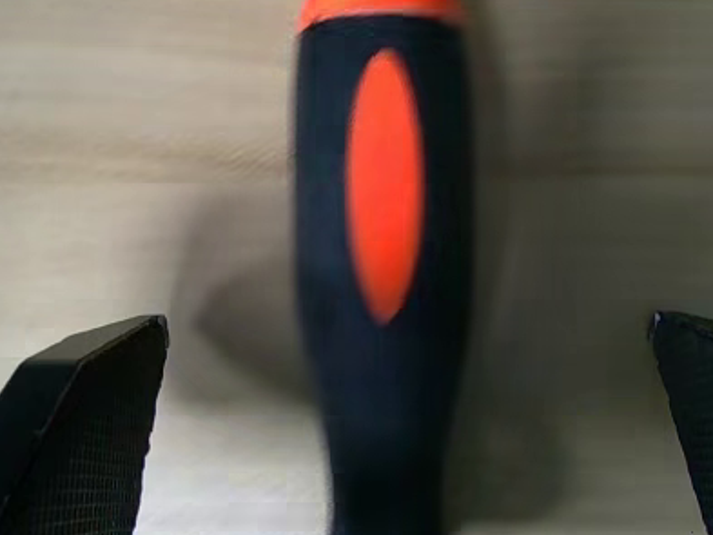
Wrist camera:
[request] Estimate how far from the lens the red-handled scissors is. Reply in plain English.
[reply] I don't see any red-handled scissors in this image.
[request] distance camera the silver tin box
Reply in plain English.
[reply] I don't see any silver tin box in this image.
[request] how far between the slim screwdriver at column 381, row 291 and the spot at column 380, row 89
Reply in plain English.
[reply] It's about 0.027m.
